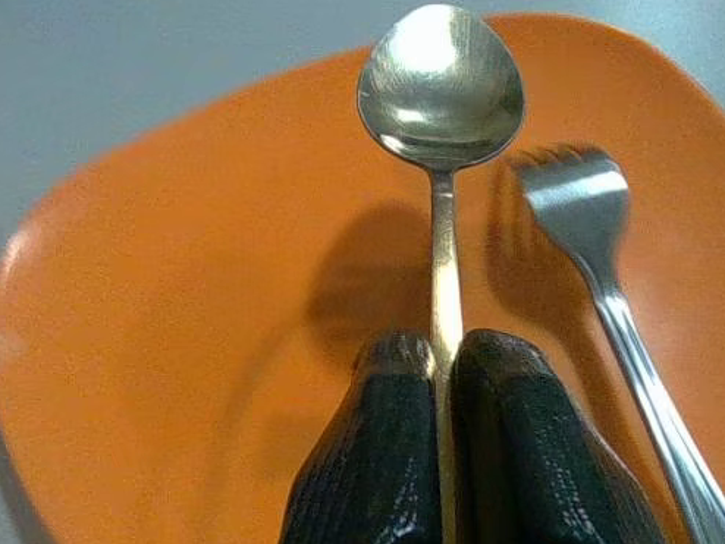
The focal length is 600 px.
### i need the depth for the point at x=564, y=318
~6.0 in

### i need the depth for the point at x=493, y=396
~2.8 in

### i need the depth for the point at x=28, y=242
~7.4 in

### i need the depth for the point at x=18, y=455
~5.9 in

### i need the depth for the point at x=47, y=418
~6.1 in

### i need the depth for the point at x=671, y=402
~5.1 in

